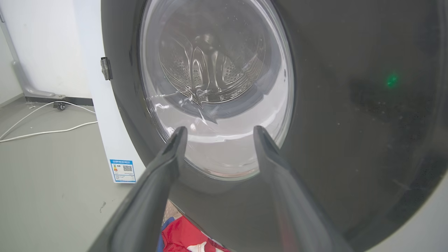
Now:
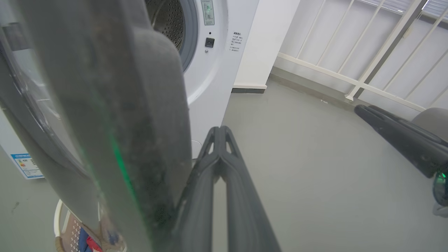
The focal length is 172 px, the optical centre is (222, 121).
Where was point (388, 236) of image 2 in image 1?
out of view
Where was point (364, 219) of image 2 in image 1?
out of view
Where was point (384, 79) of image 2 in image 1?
out of view
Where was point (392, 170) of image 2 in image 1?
out of view
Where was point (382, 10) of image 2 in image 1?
out of view
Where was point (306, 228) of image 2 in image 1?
out of view
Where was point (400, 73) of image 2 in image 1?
out of view
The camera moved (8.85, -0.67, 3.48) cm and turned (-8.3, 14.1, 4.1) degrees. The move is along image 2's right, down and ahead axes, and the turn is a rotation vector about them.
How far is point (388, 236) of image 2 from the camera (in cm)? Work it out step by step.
Match in image 1: out of view, so can't triangulate
Depth by eye ≈ 65.4 cm
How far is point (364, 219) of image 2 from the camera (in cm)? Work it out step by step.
Match in image 1: out of view, so can't triangulate
Depth by eye ≈ 69.6 cm
